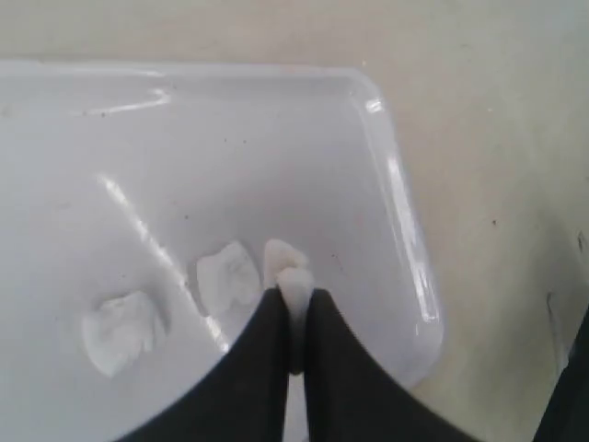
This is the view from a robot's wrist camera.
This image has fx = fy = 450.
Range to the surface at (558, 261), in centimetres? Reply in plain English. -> The surface at (558, 261) sits 42.8 cm from the camera.
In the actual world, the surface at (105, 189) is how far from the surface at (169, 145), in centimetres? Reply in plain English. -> Taking depth into account, the surface at (105, 189) and the surface at (169, 145) are 3.5 cm apart.
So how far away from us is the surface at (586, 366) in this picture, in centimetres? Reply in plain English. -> From the lens, the surface at (586, 366) is about 41.2 cm away.
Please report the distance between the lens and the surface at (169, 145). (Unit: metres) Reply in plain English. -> From the viewpoint of this photo, the surface at (169, 145) is 0.203 m away.
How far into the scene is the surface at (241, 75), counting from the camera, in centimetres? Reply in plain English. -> In camera coordinates, the surface at (241, 75) has a depth of 23.3 cm.
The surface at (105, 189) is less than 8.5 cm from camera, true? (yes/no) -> No
